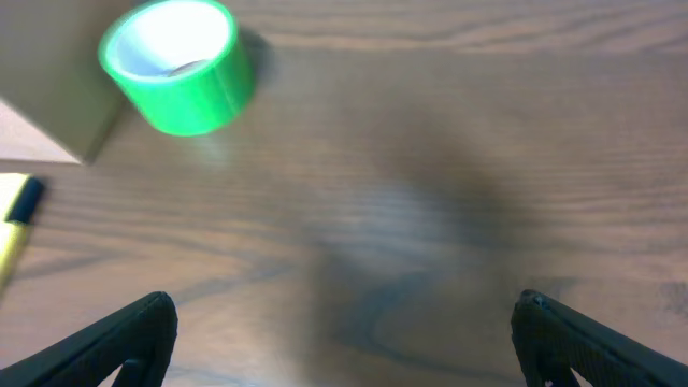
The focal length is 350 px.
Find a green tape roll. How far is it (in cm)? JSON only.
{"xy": [170, 52], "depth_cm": 27.1}
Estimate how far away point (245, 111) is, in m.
0.259
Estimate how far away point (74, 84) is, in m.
0.234
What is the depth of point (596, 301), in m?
0.184
